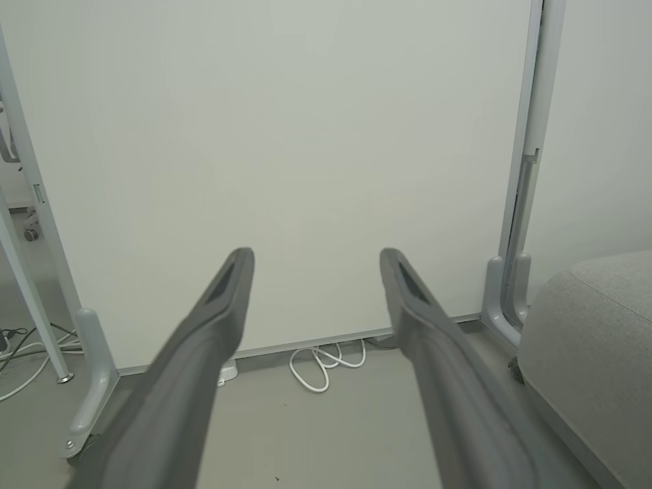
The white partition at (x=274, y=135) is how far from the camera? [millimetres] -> 636 millimetres
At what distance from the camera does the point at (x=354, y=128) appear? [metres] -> 0.657 metres
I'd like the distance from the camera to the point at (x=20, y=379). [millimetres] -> 850 millimetres
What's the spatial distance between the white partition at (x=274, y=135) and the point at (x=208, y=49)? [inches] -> 7.2 inches
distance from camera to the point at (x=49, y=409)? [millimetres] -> 759 millimetres
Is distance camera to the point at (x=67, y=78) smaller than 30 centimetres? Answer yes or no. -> no
